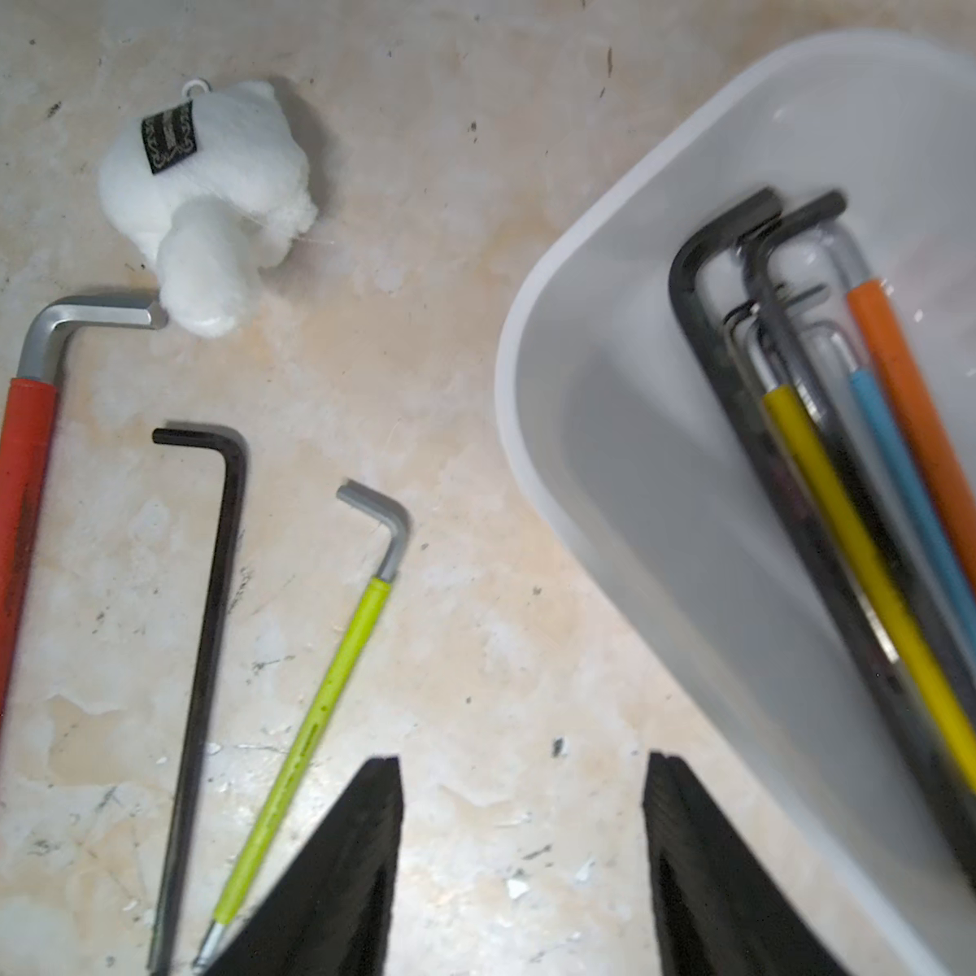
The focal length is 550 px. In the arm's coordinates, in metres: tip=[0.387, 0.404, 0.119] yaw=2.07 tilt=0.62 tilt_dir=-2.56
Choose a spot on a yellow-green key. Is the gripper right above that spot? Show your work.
Yellow-green key: at (365, 499)
Where the gripper would land: (517, 678)
Error right in the image: about -0.057 m
Error up in the image: about 0.060 m
Image right, in the arm's axes = (cos(yaw), sin(yaw)) = (cos(2.07), sin(2.07)) = (-0.479, 0.878)
Image up, in the arm's axes = (-sin(yaw), cos(yaw)) = (-0.878, -0.479)
Move = error right * image right + error up * image up = -0.057 * (-0.479, 0.878) + 0.060 * (-0.878, -0.479) = (-0.025, -0.079) m
Goal = tip + move = (0.387, 0.404) + (-0.025, -0.079) = (0.362, 0.325) m
Distance to move = sqrt((-0.025)^2 + (-0.079)^2) = 0.083 m
Lined up (within 0.02 m)? 0.083 >= 0.02, so no
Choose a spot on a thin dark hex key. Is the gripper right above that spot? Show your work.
Thin dark hex key: at (219, 438)
Where the gripper would land: (517, 678)
Error right in the image: about -0.115 m
Error up in the image: about 0.082 m
Image right, in the arm's axes = (cos(yaw), sin(yaw)) = (cos(2.07), sin(2.07)) = (-0.479, 0.878)
Image up, in the arm's axes = (-sin(yaw), cos(yaw)) = (-0.878, -0.479)
Move = error right * image right + error up * image up = -0.115 * (-0.479, 0.878) + 0.082 * (-0.878, -0.479) = (-0.017, -0.140) m
Goal = tip + move = (0.387, 0.404) + (-0.017, -0.140) = (0.370, 0.264) m
Distance to move = sqrt((-0.017)^2 + (-0.140)^2) = 0.141 m
Lined up (within 0.02 m)? 0.141 >= 0.02, so no
